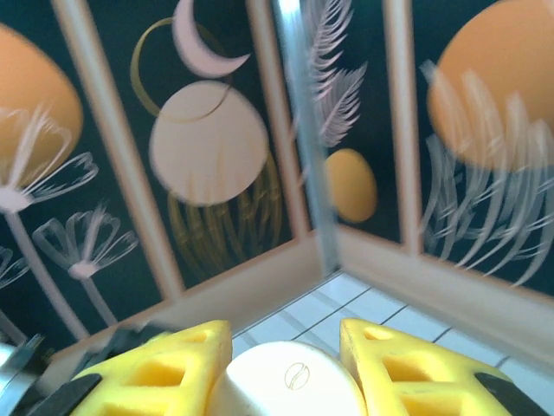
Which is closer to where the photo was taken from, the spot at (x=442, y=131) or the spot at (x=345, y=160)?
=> the spot at (x=442, y=131)
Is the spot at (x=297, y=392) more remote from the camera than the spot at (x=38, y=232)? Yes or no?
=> no
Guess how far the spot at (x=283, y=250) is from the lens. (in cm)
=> approximately 87.7 centimeters
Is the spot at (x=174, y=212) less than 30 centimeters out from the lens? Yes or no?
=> no
